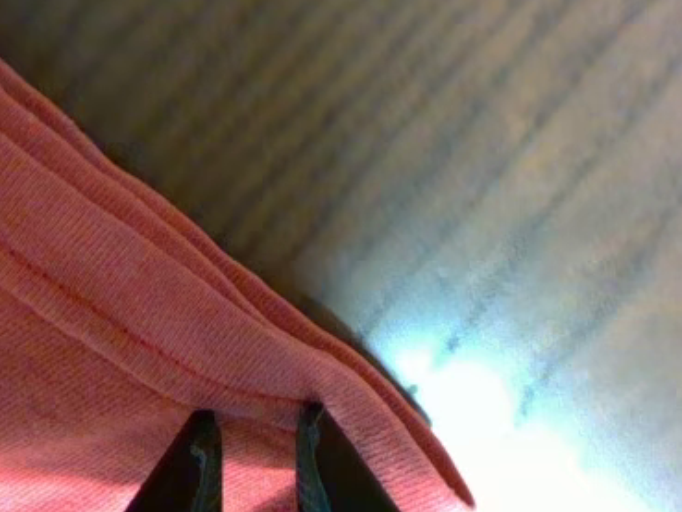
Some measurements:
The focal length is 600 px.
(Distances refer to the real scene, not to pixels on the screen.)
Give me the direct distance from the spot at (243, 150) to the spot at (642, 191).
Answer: 6.3 cm
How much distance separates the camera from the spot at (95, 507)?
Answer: 9.7 cm
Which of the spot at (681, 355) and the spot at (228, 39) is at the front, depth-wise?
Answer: the spot at (228, 39)
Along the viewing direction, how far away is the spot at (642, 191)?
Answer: 10.0 cm
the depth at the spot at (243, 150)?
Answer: 8.7 cm
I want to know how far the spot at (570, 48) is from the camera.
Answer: 9.2 cm
